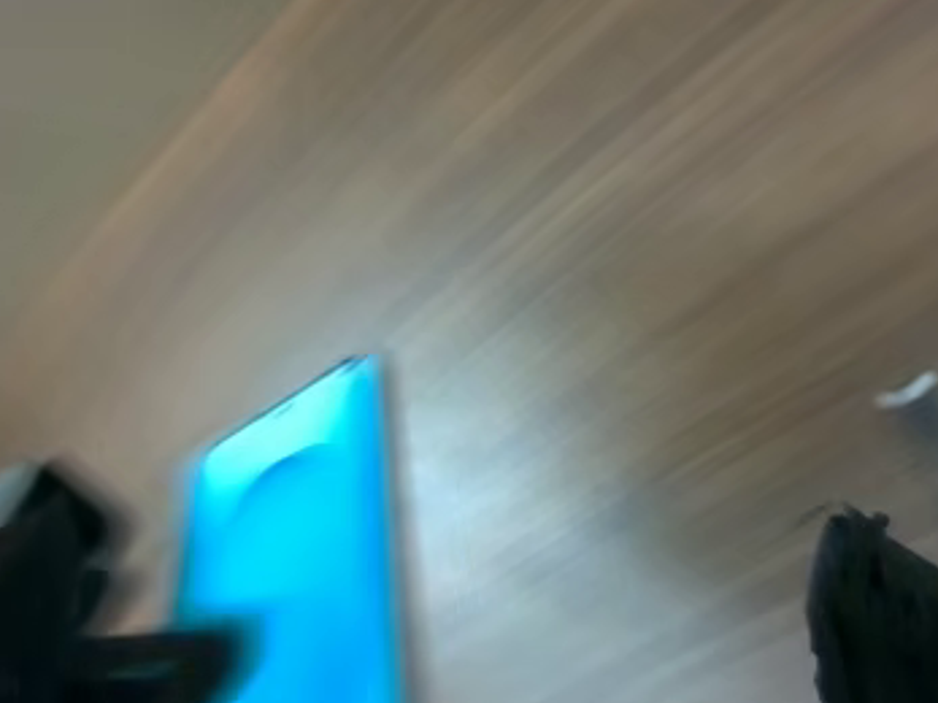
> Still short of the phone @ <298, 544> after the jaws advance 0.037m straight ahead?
Yes
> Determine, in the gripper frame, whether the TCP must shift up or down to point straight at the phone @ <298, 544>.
Down
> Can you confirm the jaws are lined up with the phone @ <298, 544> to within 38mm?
No
